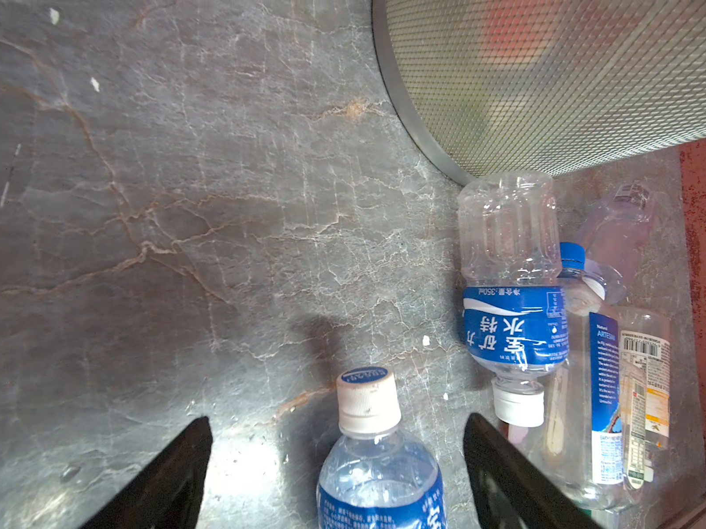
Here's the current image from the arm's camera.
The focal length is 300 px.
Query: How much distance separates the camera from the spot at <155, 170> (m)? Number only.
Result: 0.139
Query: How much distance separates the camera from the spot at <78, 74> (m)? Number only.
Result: 0.126
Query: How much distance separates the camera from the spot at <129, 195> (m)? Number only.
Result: 0.133
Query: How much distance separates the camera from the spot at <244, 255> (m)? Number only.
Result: 0.158
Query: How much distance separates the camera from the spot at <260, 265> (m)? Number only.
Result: 0.162
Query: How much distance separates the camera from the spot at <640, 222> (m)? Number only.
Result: 0.324
